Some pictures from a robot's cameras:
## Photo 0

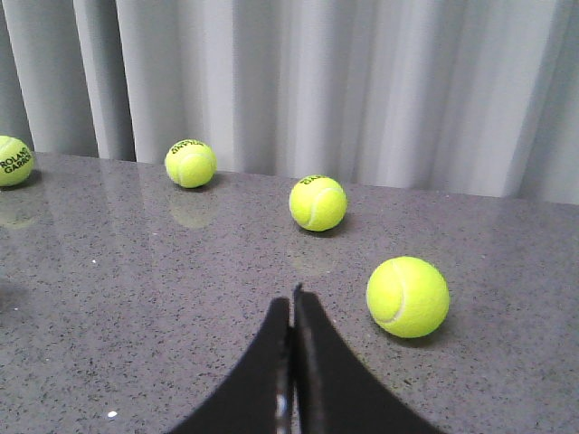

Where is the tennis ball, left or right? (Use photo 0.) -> Right.
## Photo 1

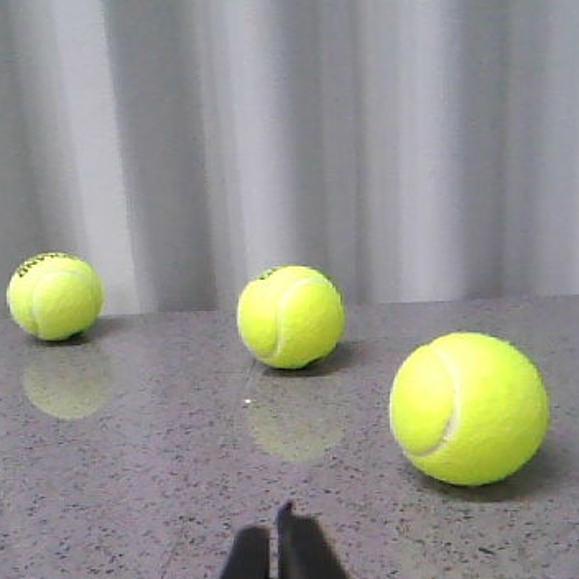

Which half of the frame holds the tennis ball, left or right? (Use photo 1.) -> Right.
